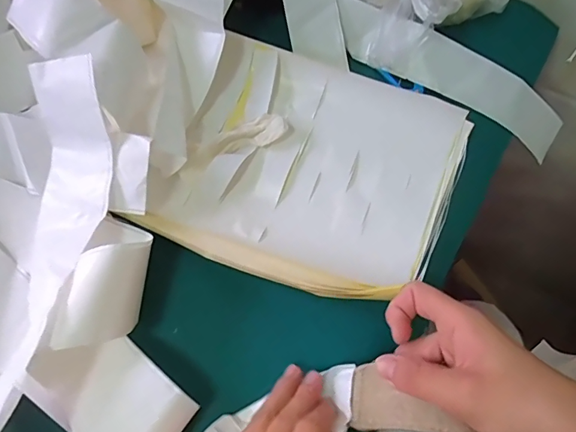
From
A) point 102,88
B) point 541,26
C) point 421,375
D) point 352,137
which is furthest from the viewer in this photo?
point 541,26

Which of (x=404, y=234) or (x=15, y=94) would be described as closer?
(x=404, y=234)

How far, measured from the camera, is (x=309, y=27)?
1.253ft

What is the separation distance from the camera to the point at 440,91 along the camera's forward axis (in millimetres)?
380

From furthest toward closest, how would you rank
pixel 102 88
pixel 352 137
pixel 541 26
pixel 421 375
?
pixel 541 26
pixel 352 137
pixel 102 88
pixel 421 375

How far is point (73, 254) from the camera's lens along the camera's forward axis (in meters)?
0.32

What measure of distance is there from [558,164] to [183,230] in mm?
555

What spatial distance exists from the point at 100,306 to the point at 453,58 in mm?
334

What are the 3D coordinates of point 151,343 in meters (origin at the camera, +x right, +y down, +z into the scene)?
(-0.099, 0.092, 0.322)

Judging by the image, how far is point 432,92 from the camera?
0.38 metres

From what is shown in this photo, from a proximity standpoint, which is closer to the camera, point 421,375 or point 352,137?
point 421,375

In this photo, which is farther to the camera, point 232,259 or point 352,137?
point 352,137

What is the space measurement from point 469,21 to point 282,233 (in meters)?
0.25

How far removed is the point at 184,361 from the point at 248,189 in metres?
0.14

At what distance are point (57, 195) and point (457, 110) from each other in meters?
0.32

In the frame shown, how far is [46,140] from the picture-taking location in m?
0.36

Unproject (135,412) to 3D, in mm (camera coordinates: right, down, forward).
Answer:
(-96, 124, 280)

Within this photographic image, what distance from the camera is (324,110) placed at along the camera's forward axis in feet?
1.22

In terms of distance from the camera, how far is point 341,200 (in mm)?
355

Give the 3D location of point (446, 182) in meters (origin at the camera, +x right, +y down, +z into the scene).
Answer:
(0.127, -0.027, 0.355)

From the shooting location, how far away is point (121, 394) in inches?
11.32

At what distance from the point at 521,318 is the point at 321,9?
2.952ft

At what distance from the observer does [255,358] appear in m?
0.33
